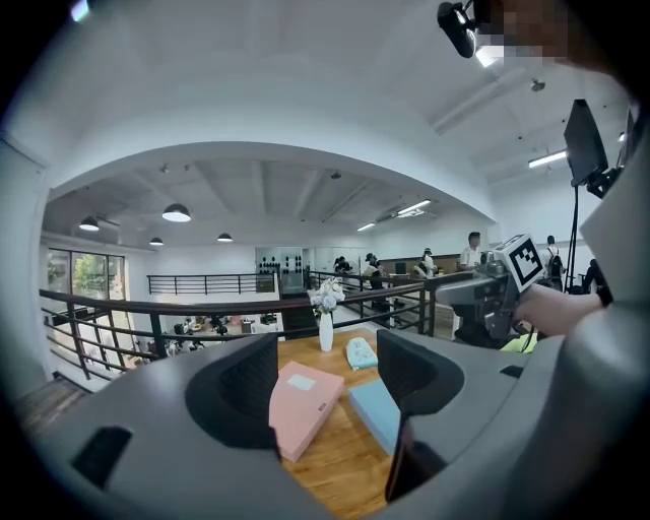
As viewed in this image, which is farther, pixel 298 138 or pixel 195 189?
pixel 195 189

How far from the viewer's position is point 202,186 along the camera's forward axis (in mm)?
3341

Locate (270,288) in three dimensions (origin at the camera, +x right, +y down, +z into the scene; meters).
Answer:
(-2.531, 1.369, 6.693)

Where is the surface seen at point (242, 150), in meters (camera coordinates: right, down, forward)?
(-0.655, -0.845, 0.963)

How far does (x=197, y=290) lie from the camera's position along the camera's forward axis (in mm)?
5273

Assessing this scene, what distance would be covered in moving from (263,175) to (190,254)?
4.868 meters

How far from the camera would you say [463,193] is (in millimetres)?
1920

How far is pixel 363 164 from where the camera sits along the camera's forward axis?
1.261 metres

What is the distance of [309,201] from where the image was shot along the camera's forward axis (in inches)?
202.65

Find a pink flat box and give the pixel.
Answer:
(302,407)

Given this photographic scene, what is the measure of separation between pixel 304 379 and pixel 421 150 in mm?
2570

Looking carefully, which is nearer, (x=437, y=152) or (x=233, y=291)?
(x=437, y=152)

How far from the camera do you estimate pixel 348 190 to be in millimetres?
4438

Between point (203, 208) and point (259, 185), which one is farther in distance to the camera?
point (203, 208)

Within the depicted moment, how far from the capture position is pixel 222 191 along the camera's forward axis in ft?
12.748

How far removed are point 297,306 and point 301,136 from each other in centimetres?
130.5

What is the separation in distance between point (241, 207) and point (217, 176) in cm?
203.3

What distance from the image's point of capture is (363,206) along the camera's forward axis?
550.8 cm
